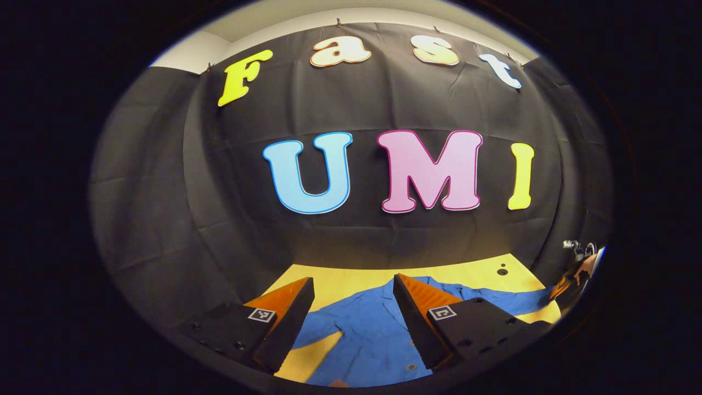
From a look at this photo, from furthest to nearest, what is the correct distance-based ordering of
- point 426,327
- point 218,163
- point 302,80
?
point 218,163 → point 302,80 → point 426,327

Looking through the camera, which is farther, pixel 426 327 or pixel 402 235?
pixel 402 235

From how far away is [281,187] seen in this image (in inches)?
24.49

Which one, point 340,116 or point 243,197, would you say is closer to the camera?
point 340,116

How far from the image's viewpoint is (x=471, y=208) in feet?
1.733

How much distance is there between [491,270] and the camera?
1.739 ft

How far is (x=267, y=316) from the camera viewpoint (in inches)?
2.72

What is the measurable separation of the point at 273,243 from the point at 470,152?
0.904 m

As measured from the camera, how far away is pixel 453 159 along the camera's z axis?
0.484m

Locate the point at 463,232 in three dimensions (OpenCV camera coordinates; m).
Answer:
(0.437, 0.135, 0.574)

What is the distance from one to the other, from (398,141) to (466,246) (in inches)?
21.47

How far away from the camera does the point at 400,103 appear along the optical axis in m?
0.455

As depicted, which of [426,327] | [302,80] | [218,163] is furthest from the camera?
[218,163]

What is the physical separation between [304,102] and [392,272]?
0.821 meters

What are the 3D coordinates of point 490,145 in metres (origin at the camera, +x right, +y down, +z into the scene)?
(0.486, -0.227, 0.437)

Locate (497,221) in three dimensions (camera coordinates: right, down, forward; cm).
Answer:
(59.7, 8.7, 52.4)

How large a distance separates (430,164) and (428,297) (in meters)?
0.499

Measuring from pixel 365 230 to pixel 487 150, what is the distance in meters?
0.569

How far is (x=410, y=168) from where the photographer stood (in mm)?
521

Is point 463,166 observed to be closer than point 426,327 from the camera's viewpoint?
No

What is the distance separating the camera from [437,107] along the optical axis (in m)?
0.438

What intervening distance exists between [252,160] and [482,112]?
0.884m

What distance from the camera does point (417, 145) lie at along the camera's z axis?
49.2 centimetres
